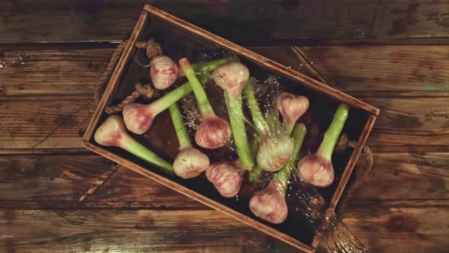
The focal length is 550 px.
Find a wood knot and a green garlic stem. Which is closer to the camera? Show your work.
Wood knot: pixel (402, 222), depth ≈ 95.4 cm
Green garlic stem: pixel (239, 131), depth ≈ 84.7 cm
Comparison: 84.7 < 95.4
Closer to the camera: green garlic stem
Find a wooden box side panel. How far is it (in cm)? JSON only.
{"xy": [265, 62], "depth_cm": 84.4}
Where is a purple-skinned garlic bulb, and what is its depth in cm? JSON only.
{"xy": [234, 107], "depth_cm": 84.6}
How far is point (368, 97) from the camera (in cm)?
93.6
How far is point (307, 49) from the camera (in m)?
0.935
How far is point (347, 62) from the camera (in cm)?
93.6
